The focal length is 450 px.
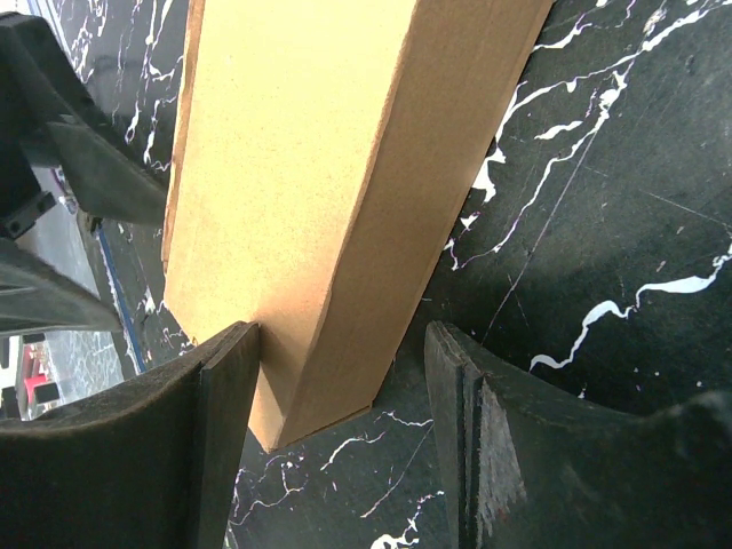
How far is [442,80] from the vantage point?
0.109 meters

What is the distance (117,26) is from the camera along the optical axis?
1.131 ft

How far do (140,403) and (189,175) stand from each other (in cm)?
11.3

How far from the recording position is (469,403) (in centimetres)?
9.4

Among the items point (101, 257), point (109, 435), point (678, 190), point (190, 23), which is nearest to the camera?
point (109, 435)

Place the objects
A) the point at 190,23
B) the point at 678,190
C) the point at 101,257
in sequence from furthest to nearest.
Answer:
the point at 101,257 → the point at 190,23 → the point at 678,190

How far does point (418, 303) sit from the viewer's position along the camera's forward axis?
16.0cm

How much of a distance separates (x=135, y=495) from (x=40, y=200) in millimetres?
244

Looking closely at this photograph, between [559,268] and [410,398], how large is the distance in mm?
76

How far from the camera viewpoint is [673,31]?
0.101 metres

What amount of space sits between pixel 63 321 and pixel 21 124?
0.105m

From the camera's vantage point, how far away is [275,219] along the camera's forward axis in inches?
5.29

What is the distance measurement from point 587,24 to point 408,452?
151 mm

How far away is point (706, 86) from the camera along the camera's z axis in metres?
0.098

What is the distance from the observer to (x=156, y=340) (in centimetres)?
36.7

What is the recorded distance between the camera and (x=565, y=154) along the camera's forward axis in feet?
0.397

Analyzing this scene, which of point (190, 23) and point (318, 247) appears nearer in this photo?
point (318, 247)

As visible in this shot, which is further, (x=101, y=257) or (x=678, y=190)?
(x=101, y=257)

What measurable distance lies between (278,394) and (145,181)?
158 millimetres

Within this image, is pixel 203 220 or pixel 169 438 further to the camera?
pixel 203 220

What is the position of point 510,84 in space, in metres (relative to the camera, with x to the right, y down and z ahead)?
(0.041, -0.055, 0.126)

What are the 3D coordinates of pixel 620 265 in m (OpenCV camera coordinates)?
(0.065, -0.003, 0.114)

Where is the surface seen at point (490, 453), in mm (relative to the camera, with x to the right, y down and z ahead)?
(22, 32, 81)
